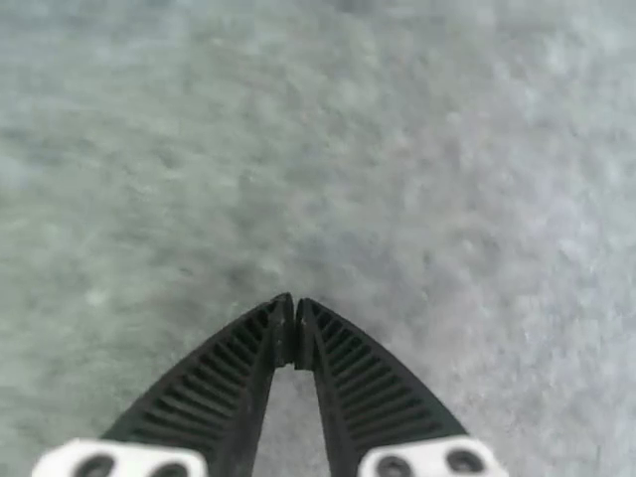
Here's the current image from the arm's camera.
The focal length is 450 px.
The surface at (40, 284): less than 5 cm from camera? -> no
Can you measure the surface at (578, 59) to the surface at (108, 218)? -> 13.4 cm
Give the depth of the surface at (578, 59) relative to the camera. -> 12.8 cm
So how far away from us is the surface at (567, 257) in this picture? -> 13.6 cm
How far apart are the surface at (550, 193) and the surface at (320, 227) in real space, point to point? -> 6.9 cm
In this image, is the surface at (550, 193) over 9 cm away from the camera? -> yes
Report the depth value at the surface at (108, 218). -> 10.9 cm
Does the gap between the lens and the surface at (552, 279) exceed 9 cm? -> yes
